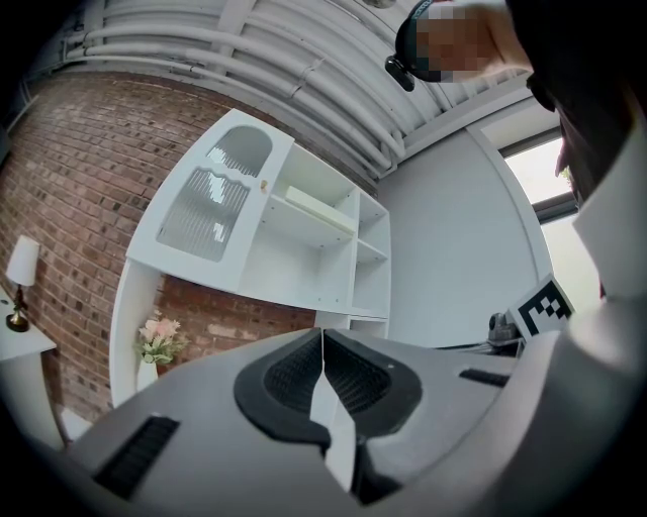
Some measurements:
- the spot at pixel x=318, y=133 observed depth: 108.4 centimeters.
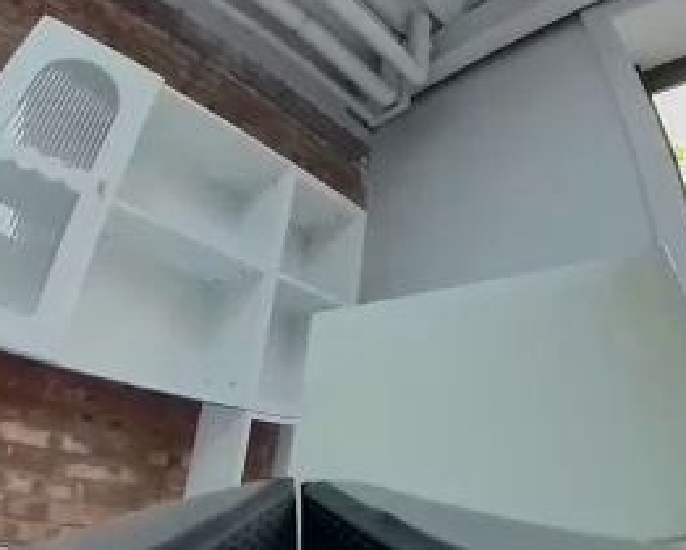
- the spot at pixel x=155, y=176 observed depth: 98.6 centimeters.
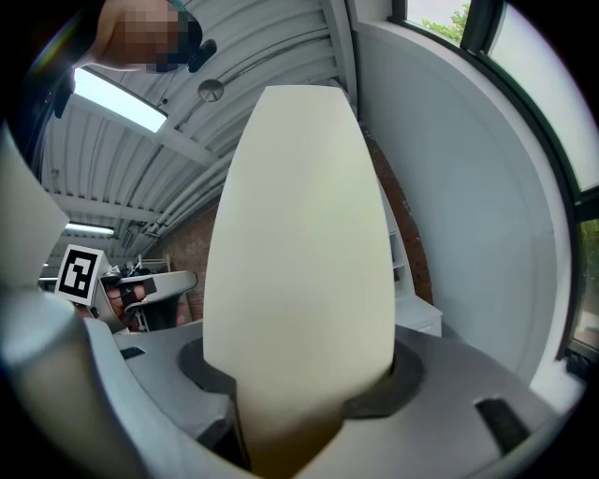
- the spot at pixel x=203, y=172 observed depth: 180.5 centimeters.
